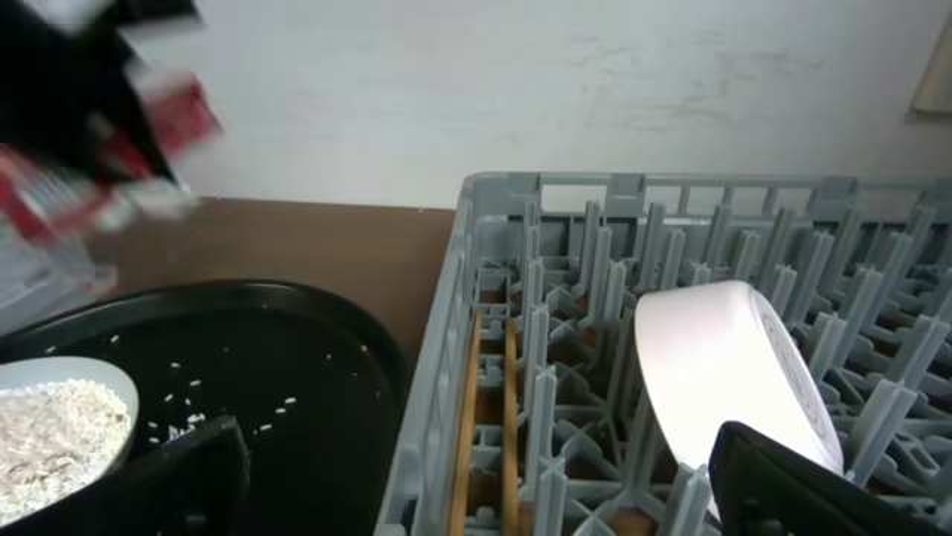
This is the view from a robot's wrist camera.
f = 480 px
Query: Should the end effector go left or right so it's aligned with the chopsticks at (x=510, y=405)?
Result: It's right for the chopsticks at (x=510, y=405).
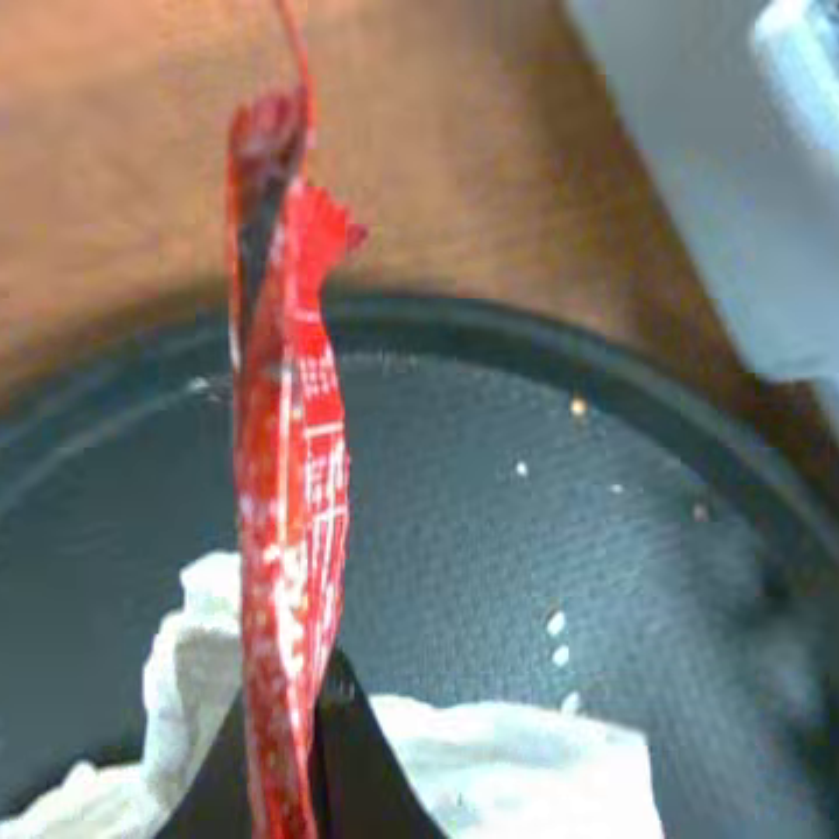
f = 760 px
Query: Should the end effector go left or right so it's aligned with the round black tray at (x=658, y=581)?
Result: It's right for the round black tray at (x=658, y=581).
